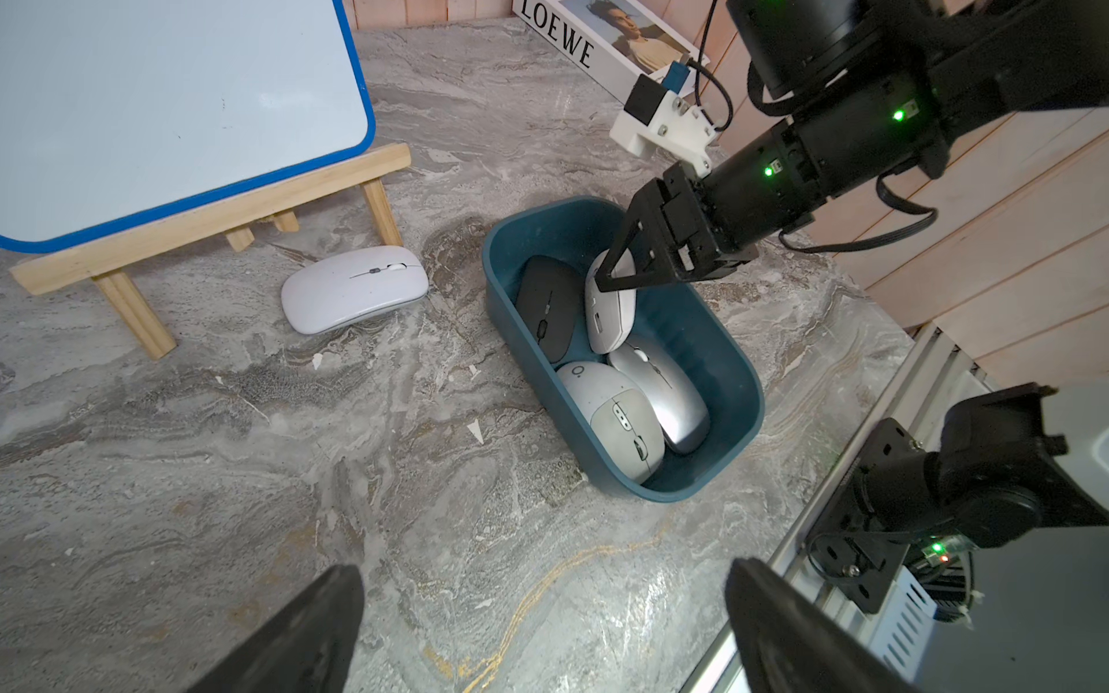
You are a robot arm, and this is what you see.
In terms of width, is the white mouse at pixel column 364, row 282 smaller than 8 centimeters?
yes
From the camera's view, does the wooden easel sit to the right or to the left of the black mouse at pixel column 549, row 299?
left
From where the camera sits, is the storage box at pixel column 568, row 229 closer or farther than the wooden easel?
farther
